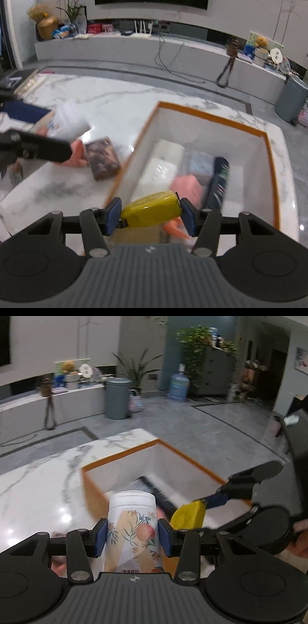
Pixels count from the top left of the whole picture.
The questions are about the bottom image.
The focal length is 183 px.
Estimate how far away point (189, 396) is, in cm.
258.6
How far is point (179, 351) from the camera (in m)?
2.110
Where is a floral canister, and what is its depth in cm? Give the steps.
Pixel: (131, 531)
Edges: (108, 530), (157, 533)
Size in pixels = √((157 − 108)² + (533 − 530)²) = 49 px
Real size ≈ 3.7 cm
Distance from the camera = focal length × real size / size in pixels = 183 × 3.7 / 49 = 13.8 cm
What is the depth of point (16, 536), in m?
0.321
